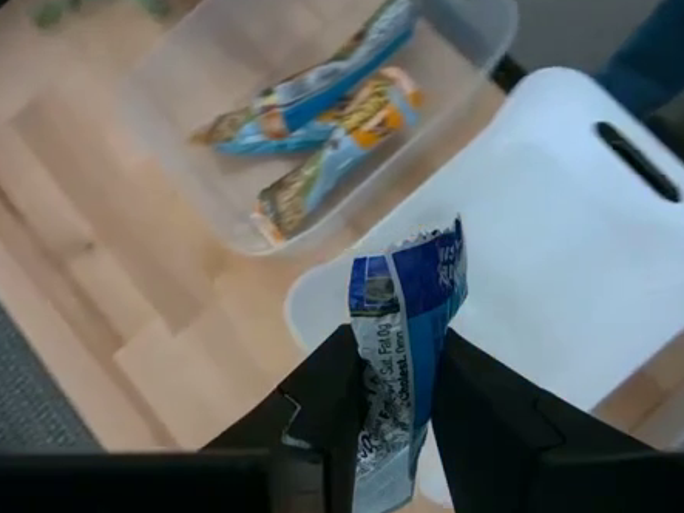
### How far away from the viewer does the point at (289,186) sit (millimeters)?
Around 311 mm.

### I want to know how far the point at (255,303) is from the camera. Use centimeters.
Around 33.8 cm.

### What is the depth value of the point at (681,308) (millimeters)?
Around 232 mm.

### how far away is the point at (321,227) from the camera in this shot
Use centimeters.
Around 33.1 cm.

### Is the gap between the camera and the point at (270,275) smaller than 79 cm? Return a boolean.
True

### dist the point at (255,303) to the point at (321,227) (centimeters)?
Around 6.8 cm.

